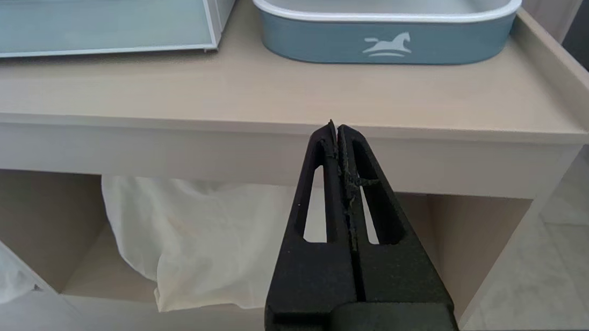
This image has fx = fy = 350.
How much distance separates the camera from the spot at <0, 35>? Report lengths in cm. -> About 44.1 centimetres.
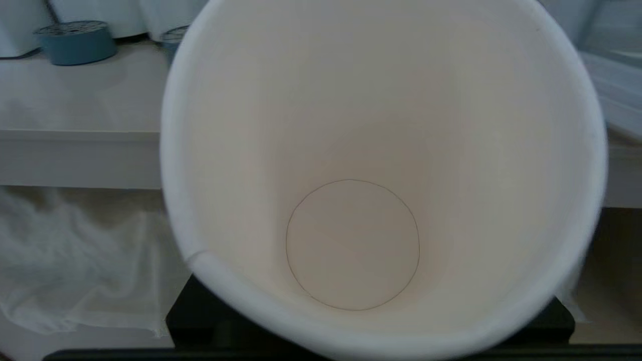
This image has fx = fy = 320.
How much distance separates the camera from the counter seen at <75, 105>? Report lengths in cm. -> About 46.3 centimetres.
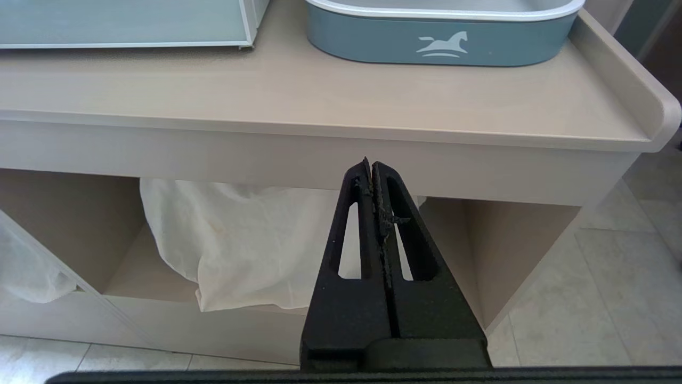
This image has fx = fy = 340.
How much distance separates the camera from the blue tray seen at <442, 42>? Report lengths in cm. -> About 38.7 centimetres.
